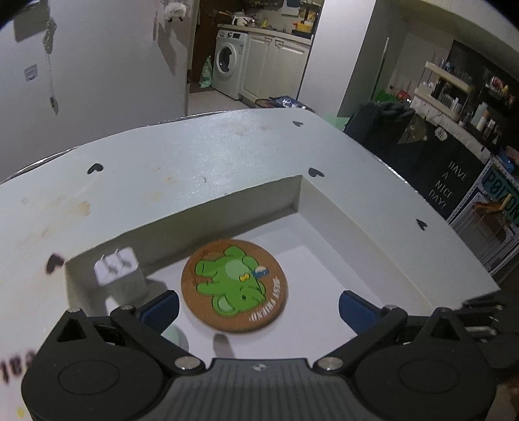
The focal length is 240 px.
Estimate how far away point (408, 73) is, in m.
1.27
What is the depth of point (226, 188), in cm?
31.4
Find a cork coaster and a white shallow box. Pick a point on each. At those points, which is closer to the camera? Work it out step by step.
Cork coaster: at (235, 288), depth: about 21.4 cm
White shallow box: at (325, 256), depth: about 26.8 cm
Comparison: 21.4 < 26.8
Answer: cork coaster
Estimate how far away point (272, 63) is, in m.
1.75
